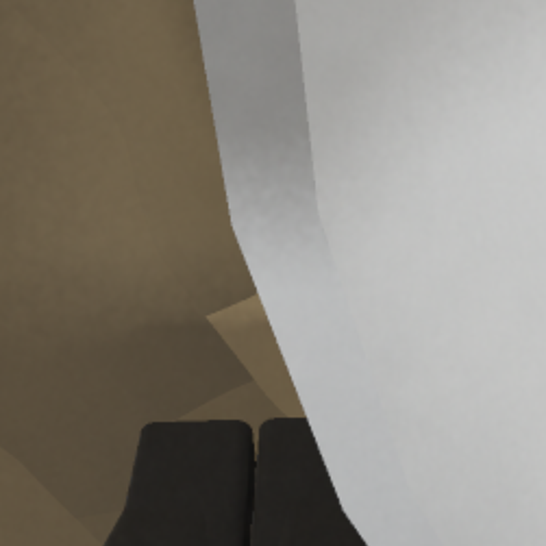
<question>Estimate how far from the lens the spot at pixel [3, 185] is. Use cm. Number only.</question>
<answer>10.6</answer>
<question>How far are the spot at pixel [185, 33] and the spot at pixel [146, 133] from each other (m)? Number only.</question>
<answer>0.012</answer>
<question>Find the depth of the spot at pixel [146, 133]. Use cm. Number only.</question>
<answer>10.1</answer>
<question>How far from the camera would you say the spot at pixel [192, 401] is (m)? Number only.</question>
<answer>0.124</answer>
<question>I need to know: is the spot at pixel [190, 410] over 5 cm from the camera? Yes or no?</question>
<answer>yes</answer>
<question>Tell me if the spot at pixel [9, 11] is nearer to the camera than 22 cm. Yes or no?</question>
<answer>yes</answer>
